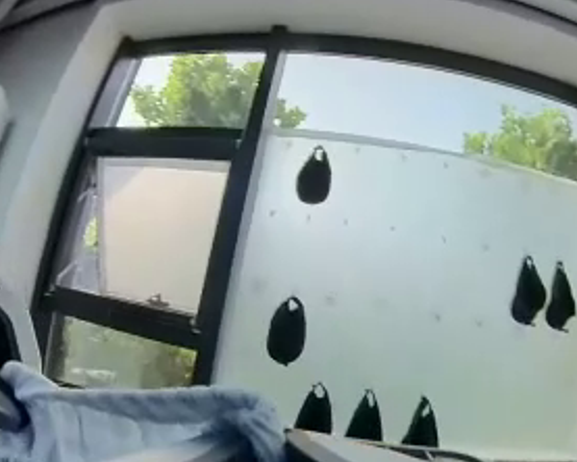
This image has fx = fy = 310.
The actual distance between pixel (417,354) and pixel (448,11) is close to 147 centimeters.
Comparing pixel (36,105) and pixel (346,423), the more distant object is pixel (36,105).
Pixel (359,177) lies at roughly 131 centimeters from the camera.
The estimated depth of pixel (276,5) from the camera is 138 centimeters.
The real-world distance between pixel (359,177) and pixel (346,423) is approximately 98 centimeters.
Pixel (542,348) has a depth from the camera of 101 centimeters.
From pixel (36,105) to pixel (276,5) it is 123 centimeters.
